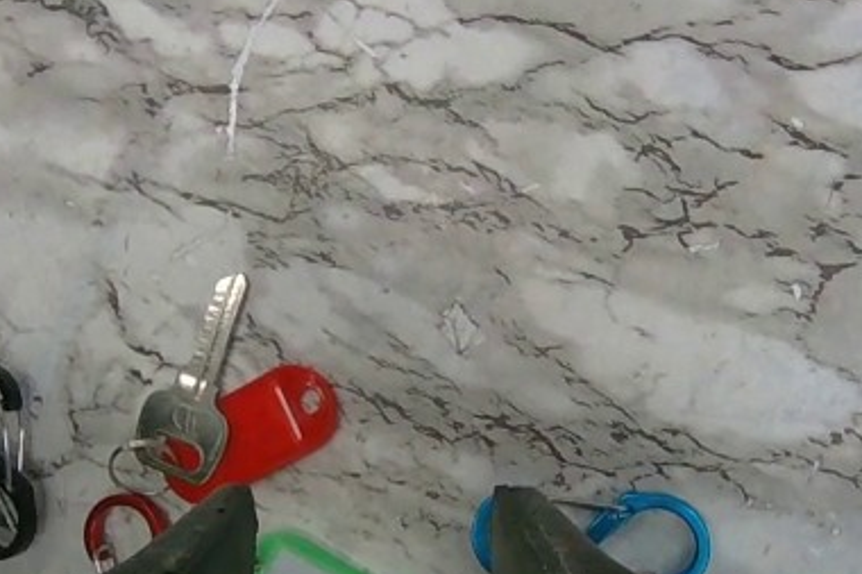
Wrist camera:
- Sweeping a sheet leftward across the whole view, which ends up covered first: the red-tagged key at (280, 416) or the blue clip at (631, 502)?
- the blue clip
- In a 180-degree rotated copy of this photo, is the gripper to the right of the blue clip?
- yes
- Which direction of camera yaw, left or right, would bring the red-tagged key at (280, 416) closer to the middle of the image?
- left
